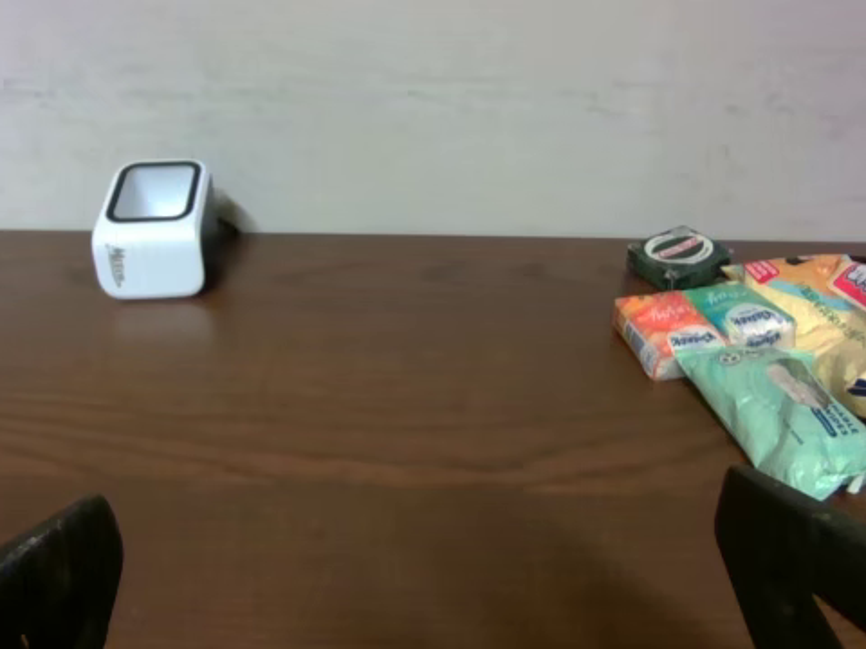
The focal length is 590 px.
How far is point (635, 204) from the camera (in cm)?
58.2
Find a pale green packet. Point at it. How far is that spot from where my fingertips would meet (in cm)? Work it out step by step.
Where the fingertips would meet: at (401, 537), depth ≈ 9.5 cm
Pale green packet: at (807, 442), depth ≈ 30.2 cm
Forward = object depth − fingertip depth = 30.2 − 9.5 = 20.7 cm
Right of the fingertips ≈ 21.1 cm
Down from the fingertips ≈ 2.8 cm
Distance = √(forward² + right² + down²) = √(20.7² + 21.1² + 2.8²) = 29.7 cm
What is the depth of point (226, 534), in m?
0.295
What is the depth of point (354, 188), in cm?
58.8
